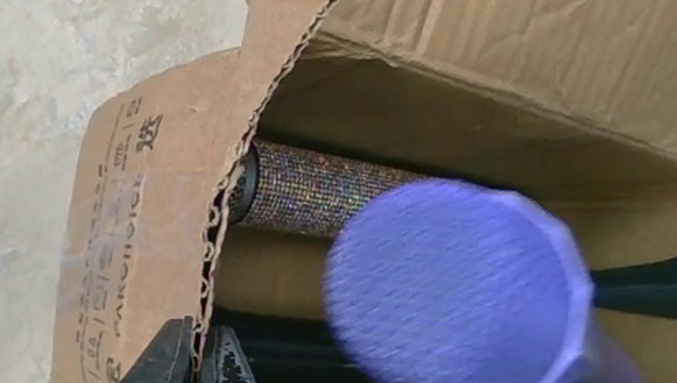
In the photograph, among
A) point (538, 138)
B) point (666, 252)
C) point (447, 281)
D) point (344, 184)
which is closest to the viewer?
point (447, 281)

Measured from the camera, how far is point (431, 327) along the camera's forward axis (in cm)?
13.8

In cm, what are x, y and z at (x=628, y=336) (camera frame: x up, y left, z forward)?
(-6.7, -13.3, 34.7)

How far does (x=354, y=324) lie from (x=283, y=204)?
152mm

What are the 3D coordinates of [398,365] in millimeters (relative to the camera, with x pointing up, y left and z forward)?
(-34, -11, 139)

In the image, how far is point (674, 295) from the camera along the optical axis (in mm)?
184

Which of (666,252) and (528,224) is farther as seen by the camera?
(666,252)

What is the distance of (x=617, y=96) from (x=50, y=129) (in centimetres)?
35.9

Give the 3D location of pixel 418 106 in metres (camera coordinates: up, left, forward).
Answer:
(0.029, -0.026, 0.248)

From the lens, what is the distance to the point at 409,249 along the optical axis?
0.139 meters

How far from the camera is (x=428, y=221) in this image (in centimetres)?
13.8

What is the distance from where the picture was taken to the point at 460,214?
13.8cm

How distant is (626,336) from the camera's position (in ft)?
1.138

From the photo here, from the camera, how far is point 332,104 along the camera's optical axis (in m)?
0.252

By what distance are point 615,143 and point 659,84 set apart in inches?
0.99

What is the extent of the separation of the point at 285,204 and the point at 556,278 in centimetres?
16.0

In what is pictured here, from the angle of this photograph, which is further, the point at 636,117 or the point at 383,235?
the point at 636,117

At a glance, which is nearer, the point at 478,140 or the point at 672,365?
the point at 478,140

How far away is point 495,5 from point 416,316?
0.125m

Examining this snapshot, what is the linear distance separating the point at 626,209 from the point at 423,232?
0.722 feet

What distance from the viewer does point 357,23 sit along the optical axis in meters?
0.208

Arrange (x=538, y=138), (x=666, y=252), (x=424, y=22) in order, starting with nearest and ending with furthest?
1. (x=424, y=22)
2. (x=538, y=138)
3. (x=666, y=252)

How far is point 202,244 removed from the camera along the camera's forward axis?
5.42 inches
